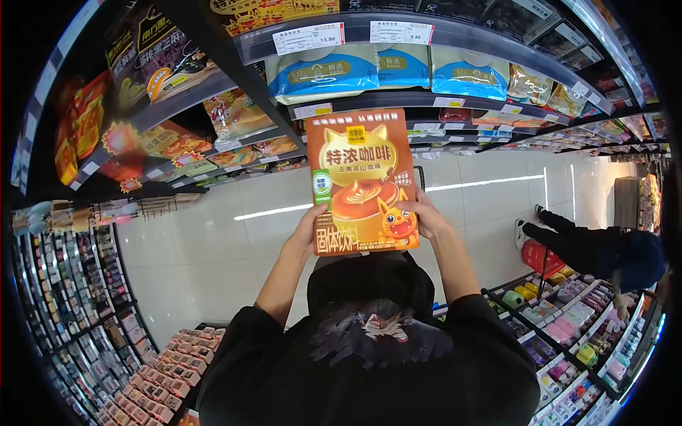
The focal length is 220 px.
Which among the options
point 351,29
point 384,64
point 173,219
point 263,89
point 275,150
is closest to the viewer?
point 351,29

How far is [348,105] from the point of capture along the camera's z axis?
498 millimetres

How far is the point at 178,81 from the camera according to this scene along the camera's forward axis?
0.782 feet

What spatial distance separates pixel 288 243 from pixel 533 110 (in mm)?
907

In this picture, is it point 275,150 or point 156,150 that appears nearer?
point 156,150

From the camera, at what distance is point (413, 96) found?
47.6cm

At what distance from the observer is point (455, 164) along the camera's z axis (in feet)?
4.456

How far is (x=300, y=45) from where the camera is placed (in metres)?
0.231

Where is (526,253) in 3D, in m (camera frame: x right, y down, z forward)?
(1.529, 0.313, 1.334)

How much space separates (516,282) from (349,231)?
1.829 m

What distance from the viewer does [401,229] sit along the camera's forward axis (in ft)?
1.293

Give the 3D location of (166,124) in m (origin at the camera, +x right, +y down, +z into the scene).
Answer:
(-0.464, -0.242, 0.393)

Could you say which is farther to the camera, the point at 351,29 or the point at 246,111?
the point at 246,111

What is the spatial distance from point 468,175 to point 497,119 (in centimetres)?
80.8

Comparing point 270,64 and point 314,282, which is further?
point 314,282

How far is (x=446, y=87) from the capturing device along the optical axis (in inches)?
16.63

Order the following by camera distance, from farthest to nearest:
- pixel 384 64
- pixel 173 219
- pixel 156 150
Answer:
pixel 173 219
pixel 156 150
pixel 384 64

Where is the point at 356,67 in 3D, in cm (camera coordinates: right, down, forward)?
(2.8, -31.4, 38.4)

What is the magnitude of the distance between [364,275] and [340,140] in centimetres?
33.3

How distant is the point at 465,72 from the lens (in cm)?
38.3

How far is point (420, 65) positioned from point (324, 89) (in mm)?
235

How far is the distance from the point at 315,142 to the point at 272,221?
3.426ft

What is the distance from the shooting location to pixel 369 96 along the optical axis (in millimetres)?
478
